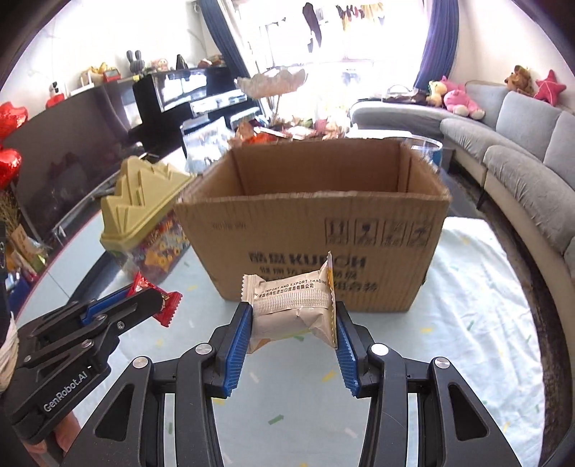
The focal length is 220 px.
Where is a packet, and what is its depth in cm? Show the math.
Location: (290, 307)
Endpoints: (252, 306), (334, 300)
Size in the image = √((334 − 252)² + (306 − 300)²) = 82 px
Physical size ≈ 3.9 cm
Distance = focal length × physical size / size in the image = 220 × 3.9 / 82 = 10.5 cm
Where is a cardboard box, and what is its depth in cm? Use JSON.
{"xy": [268, 213], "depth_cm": 16.0}
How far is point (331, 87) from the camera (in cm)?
319.3
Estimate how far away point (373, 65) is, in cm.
268.5
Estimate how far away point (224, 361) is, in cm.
6.4
